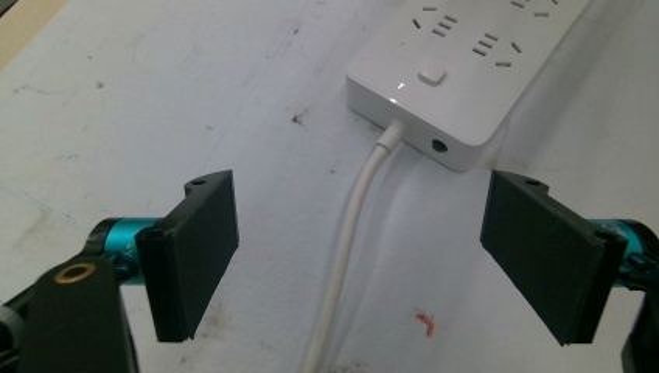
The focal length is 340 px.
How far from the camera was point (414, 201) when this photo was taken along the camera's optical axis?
7.32 inches

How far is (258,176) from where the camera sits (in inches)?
7.99

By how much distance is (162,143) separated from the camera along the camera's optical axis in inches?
8.69

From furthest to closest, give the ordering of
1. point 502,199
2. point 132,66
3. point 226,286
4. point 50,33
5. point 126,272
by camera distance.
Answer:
point 50,33
point 132,66
point 226,286
point 502,199
point 126,272

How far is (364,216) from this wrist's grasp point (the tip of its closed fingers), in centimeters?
7.3

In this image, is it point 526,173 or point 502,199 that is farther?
point 526,173

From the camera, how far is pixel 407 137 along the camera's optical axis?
192mm

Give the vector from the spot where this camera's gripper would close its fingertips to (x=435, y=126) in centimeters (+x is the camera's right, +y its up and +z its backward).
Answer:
(4.4, 3.7, -5.5)

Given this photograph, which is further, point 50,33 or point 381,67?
point 50,33

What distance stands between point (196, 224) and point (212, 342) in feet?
0.381

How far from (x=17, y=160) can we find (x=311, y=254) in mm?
217

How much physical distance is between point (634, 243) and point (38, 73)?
363mm

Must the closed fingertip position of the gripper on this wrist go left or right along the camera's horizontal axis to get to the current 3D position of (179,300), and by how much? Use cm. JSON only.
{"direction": "left", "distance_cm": 4.2}

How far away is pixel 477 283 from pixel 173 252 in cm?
14.7

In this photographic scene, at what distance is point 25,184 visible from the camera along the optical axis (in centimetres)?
22.2

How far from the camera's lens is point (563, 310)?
0.075 m

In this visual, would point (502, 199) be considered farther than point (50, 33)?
No

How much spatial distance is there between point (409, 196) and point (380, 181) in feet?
0.061

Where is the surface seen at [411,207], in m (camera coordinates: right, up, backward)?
(0.045, -0.011, -0.185)

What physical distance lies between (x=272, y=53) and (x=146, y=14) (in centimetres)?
12.1

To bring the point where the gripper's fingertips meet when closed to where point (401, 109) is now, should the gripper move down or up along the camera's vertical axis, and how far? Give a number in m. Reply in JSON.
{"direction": "up", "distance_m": 0.047}

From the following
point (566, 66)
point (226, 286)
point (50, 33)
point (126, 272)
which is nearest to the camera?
point (126, 272)

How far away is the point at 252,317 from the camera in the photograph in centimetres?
17.3

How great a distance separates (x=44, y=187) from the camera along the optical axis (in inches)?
8.63

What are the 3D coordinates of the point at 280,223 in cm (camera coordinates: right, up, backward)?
(-2.8, -2.1, -19.0)

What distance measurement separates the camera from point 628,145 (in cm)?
18.4

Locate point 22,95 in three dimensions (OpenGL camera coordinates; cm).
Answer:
(-23.2, 6.9, -25.3)
